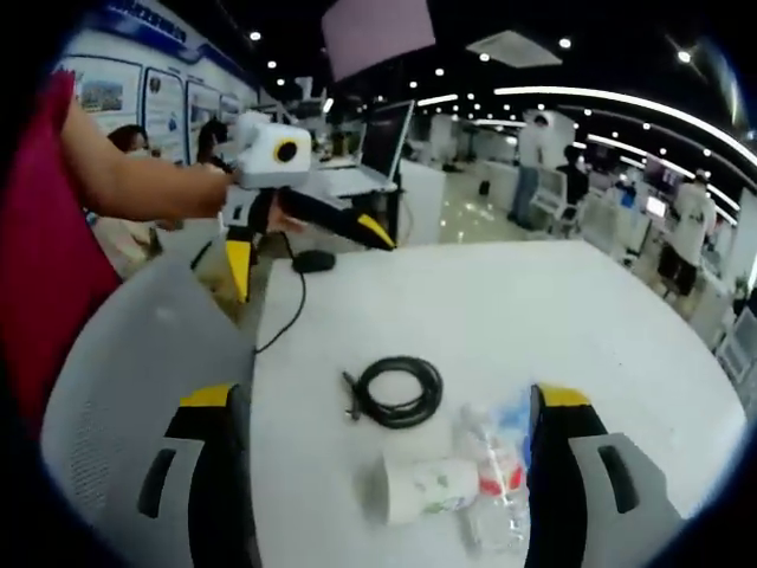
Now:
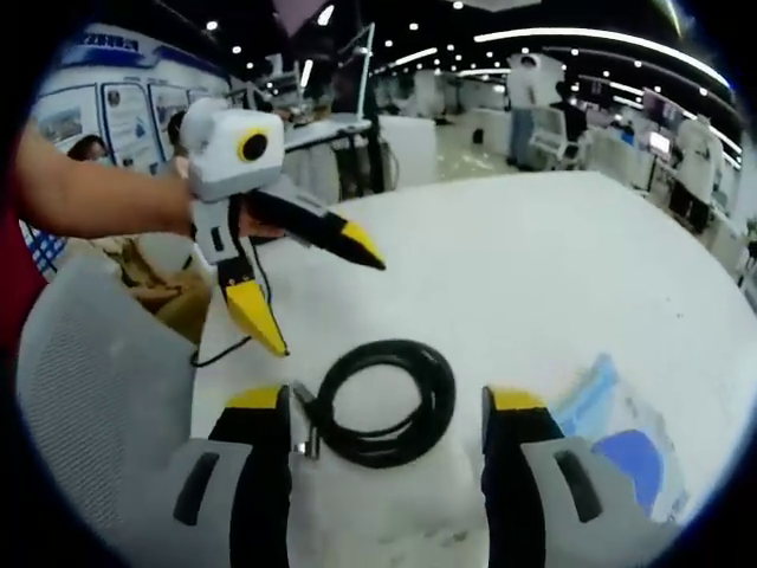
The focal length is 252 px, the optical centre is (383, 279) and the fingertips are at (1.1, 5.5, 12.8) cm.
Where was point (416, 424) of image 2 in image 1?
[419, 405]
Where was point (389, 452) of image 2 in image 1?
[402, 421]
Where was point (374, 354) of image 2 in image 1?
[394, 362]
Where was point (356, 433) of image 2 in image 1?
[382, 406]
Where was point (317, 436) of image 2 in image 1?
[359, 406]
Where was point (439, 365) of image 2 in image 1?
[435, 374]
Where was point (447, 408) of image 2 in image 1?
[436, 399]
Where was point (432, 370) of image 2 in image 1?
[430, 377]
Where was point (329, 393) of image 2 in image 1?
[366, 381]
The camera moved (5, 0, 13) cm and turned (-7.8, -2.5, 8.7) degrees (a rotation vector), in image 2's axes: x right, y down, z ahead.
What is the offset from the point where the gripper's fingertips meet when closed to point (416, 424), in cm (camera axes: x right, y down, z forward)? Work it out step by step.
Match in image 1: (419, 405)
Lens distortion: noticeable, but triangulation still works here
With the camera's turn undone = (419, 405) rotated by (7.8, 2.5, -8.7) degrees = (443, 358)
Disparity in y = 358 - 424 = -66 px
Pixels from centre = 358 - 279 = 79 px
Depth = (focal length * move down - pixels from centre * move ahead) / disparity = (252 * 0 - 79 * 13) / (-66) = (0 - 1027) / (-66) = -1027 / (-66) = 15.6 cm
Right of the camera ≈ 2.4 cm
Down from the camera ≈ 10.3 cm
From the fingertips = (right, down, depth) - fingertips = (2.4, 10.3, 15.6) - (1.1, 5.5, 12.8) = (1.3, 4.8, 2.8) cm
Between the fingers? no
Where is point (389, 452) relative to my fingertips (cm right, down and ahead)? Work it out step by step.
Match in image 1: (402, 421)
Lens distortion: too large to triangulate
Depth ≈ 13.7 cm
Right of the camera ≈ 0.4 cm
Down from the camera ≈ 11.4 cm
From the fingertips = (right, down, depth) - fingertips = (0.4, 11.4, 13.7) - (1.1, 5.5, 12.8) = (-0.7, 5.9, 0.9) cm
Between the fingers? no
